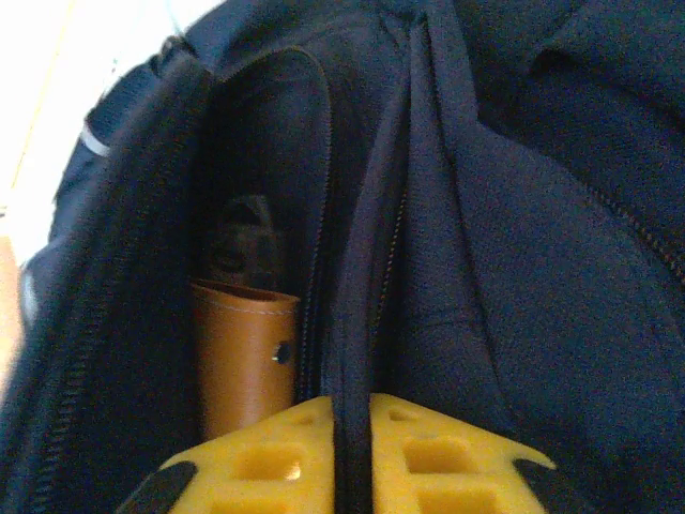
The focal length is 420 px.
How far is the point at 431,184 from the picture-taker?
0.324 ft

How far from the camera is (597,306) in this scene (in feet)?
0.280

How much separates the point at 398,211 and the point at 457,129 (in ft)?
0.082

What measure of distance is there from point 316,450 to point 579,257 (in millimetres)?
65

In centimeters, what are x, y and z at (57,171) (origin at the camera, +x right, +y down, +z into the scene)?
(-35.2, -11.1, 51.7)

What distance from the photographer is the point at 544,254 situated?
91mm

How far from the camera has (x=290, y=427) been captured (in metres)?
0.075

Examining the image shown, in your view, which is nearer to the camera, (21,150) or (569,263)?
(569,263)

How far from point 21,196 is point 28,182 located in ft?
0.156

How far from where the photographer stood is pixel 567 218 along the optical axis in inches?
3.47

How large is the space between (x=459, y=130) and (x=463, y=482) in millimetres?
76

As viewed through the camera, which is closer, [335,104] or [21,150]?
[335,104]

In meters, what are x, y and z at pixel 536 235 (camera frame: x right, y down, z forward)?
(0.042, -0.006, 0.091)

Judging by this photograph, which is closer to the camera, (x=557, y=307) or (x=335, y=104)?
(x=557, y=307)

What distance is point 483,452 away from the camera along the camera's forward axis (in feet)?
0.214

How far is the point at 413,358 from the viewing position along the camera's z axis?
0.317 ft

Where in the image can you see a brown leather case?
(241,360)

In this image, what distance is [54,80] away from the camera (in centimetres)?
48.2
